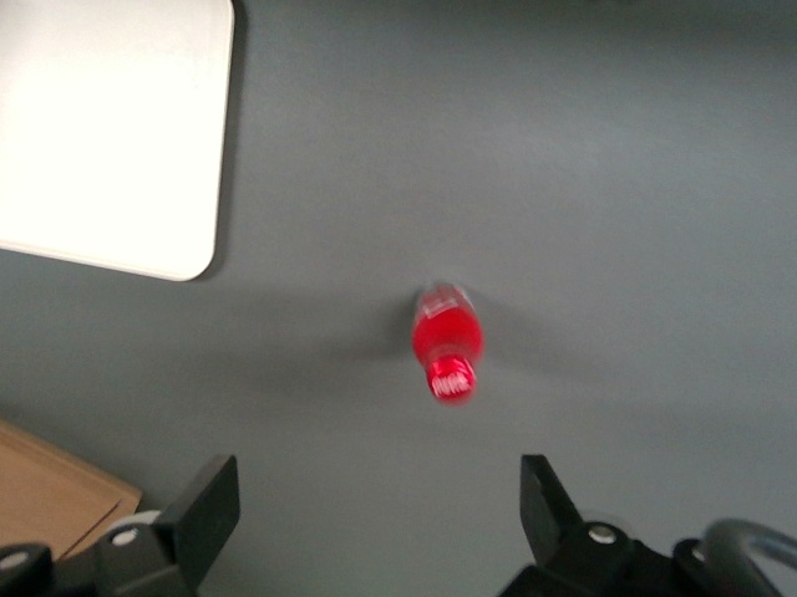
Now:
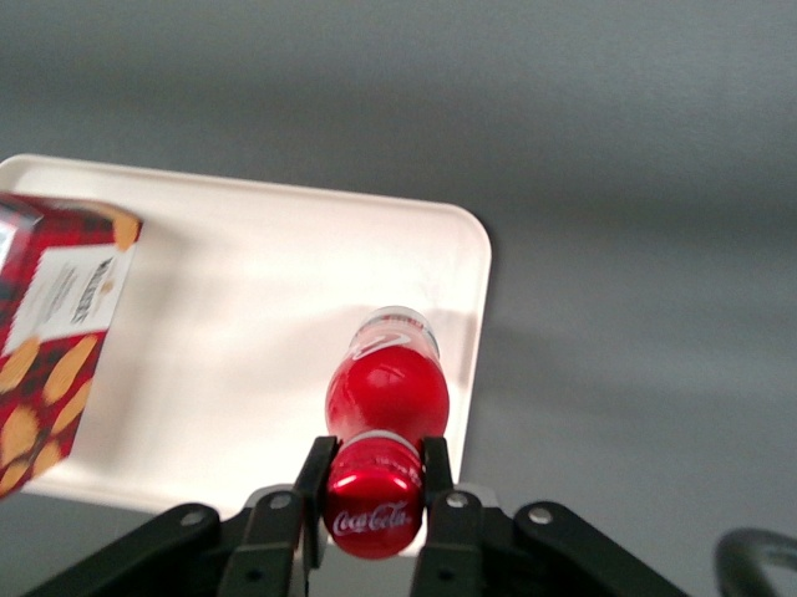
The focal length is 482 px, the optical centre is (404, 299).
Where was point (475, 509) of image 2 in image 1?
on the gripper
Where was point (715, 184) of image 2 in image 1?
out of view
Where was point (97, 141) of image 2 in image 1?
out of view
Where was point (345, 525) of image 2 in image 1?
moved
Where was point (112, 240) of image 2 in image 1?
out of view
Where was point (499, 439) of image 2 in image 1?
[249, 183]
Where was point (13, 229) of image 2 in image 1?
out of view
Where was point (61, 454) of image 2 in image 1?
out of view
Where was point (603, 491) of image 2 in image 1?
[332, 231]
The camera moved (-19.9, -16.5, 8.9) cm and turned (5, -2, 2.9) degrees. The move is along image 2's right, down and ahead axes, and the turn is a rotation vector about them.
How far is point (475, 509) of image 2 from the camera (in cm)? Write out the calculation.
Match in image 1: it moves with the camera, so can't triangulate
Estimated depth ≈ 10.5 cm
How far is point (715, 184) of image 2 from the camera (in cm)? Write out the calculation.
Match in image 1: out of view, so can't triangulate
Estimated depth ≈ 32.3 cm
